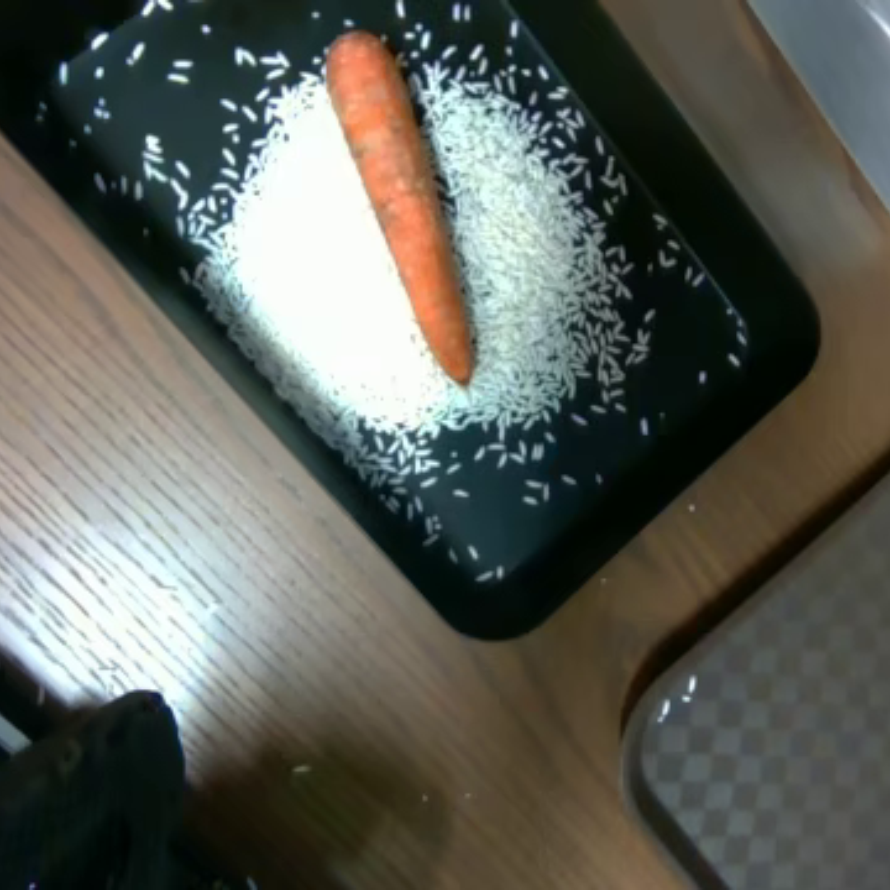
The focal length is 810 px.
What is the remaining forward travel for the fingers to reach the black tray at (733, 310)? Give it in millimeters. Write numbers in words. Answer: Two hundred sixty-four millimetres.
how much sideways and how much vertical for the gripper to target the orange carrot at (367, 85)
Give it in millimeters. Write numbers in words. Answer: Sixty-two millimetres to the left / sixty-three millimetres up.
Would you need to slide right to line up with the black tray at (733, 310)? (yes/no) Answer: Yes.
Along the gripper's forward direction, how far do the fingertips have left to the orange carrot at (367, 85)? Give it in millimeters. Write numbers in words. Answer: Two hundred thirty-six millimetres.
